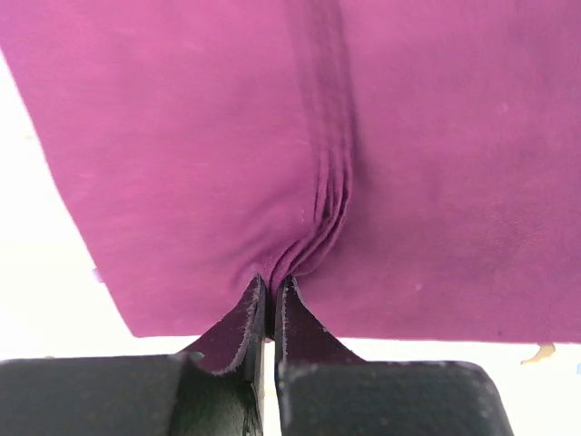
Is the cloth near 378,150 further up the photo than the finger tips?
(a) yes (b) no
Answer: a
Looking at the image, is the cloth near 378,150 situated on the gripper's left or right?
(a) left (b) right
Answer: b
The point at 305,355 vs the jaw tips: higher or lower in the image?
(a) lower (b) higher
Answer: a
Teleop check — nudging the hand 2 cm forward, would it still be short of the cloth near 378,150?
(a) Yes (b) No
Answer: a
